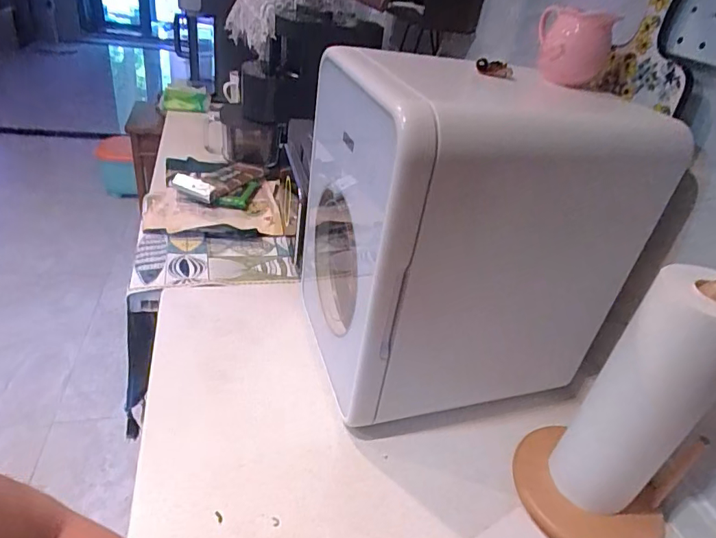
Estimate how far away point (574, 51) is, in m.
0.520
